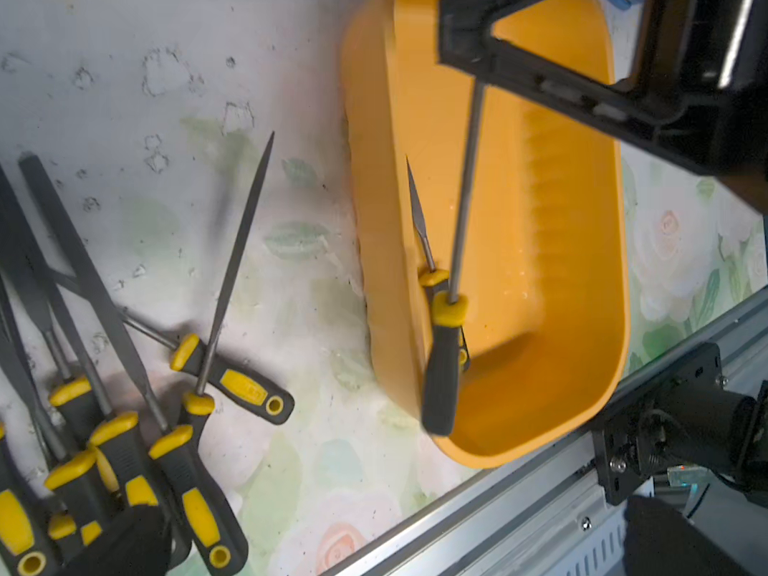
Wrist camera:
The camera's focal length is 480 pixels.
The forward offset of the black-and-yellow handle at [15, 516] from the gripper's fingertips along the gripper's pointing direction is 5.0 cm.
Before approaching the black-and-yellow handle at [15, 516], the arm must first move 14.0 cm left and 8.0 cm down.
